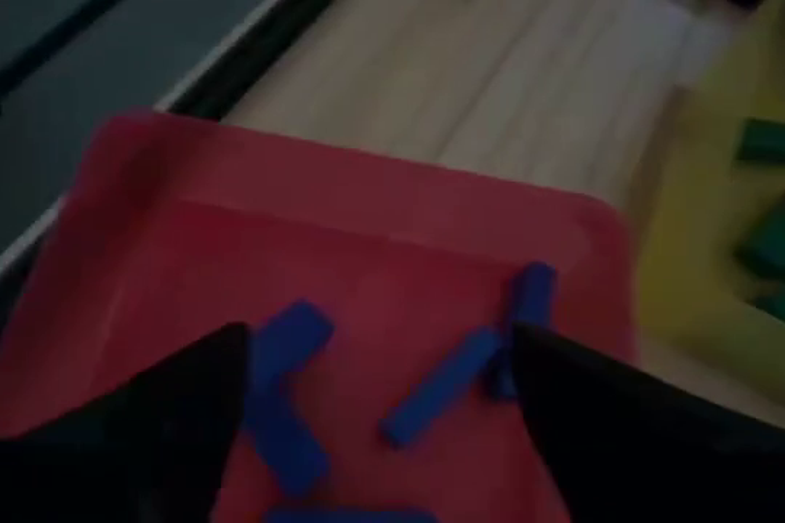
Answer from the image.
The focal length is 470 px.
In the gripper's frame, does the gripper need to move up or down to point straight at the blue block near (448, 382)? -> down
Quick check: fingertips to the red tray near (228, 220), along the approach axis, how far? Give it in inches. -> 6.7 inches
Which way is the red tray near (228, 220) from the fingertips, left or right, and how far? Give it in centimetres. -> 7.6 centimetres to the left
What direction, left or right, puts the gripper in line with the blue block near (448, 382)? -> right
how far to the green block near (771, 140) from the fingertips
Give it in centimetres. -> 36.2 centimetres
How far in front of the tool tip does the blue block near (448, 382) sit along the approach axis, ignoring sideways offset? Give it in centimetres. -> 9.6 centimetres
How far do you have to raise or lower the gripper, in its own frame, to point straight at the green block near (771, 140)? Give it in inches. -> 1.1 inches up
